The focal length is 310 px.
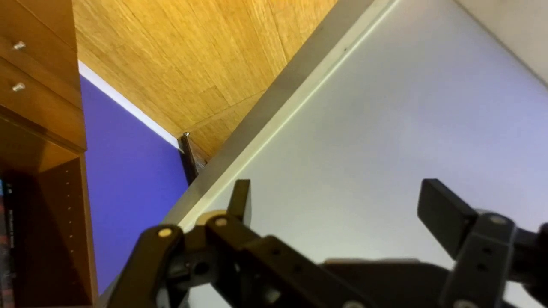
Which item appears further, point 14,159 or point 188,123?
point 188,123

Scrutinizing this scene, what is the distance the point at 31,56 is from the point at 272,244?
807 mm

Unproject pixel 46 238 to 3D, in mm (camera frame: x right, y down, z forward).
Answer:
(-454, 163, 622)

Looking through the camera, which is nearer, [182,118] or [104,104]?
[104,104]

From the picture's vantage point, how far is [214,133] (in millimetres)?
2400

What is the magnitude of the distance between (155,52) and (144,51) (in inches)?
2.20

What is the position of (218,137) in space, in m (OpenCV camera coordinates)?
(-0.452, -0.148, 2.457)

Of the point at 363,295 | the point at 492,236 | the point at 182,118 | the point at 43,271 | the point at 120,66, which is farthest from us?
the point at 182,118

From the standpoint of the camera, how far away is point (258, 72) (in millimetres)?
2058

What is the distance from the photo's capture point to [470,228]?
0.12 meters

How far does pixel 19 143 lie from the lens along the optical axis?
0.61m

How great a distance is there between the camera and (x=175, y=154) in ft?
7.24

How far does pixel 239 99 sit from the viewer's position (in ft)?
7.18

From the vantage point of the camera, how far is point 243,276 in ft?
0.31

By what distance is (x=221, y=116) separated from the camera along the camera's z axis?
7.454 ft

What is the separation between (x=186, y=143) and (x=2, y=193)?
5.421 feet

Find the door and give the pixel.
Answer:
(385,106)

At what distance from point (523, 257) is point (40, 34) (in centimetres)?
94.3
